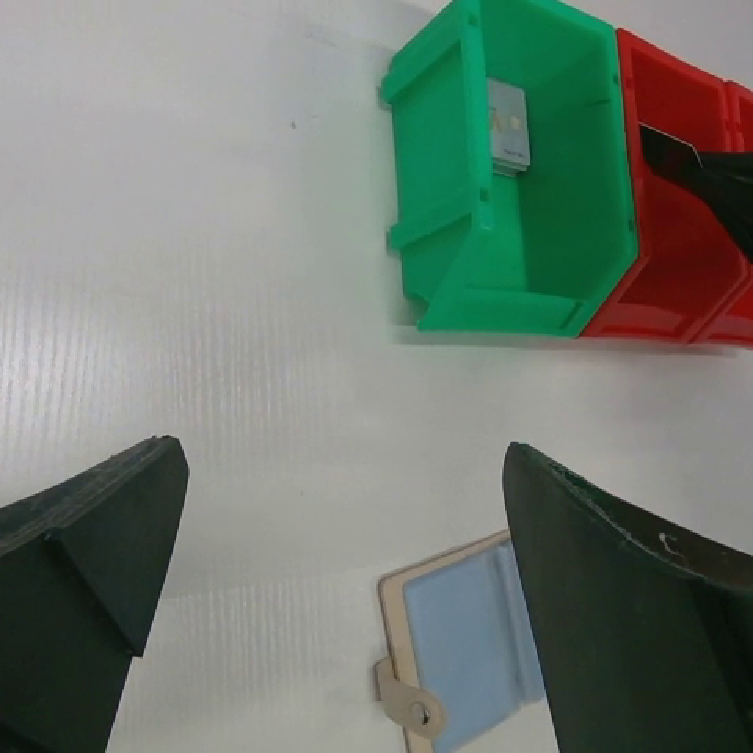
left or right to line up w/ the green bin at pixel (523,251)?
right
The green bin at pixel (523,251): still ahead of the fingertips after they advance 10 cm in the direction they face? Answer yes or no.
yes
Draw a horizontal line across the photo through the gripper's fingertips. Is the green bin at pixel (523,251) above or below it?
above
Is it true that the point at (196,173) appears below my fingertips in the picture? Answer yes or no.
no
